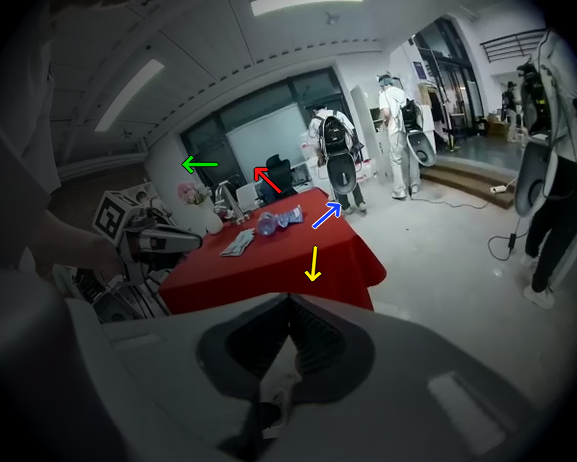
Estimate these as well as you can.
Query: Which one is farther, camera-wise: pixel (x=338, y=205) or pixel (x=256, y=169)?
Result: pixel (x=256, y=169)
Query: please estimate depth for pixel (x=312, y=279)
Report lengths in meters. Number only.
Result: 0.40
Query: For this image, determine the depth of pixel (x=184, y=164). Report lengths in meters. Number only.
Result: 2.50
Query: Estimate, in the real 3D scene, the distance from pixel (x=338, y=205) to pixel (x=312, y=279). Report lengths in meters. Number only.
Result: 2.09
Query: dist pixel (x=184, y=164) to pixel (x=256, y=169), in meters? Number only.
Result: 1.56
